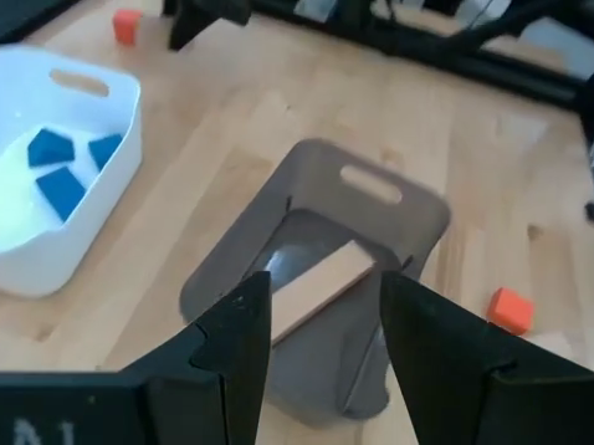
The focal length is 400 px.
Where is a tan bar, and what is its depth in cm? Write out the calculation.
Pixel: (319, 286)
Opposite edges: (301, 274), (325, 306)
Apparent size = sqrt((325 - 301)**2 + (306 - 274)**2) = 40 px
Actual size ~ 3.2 cm
Distance = focal length * actual size / apparent size = 400 * 3.2 / 40 = 32.0 cm
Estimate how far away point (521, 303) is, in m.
0.350
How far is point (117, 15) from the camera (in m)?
0.493
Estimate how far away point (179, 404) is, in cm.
4.3
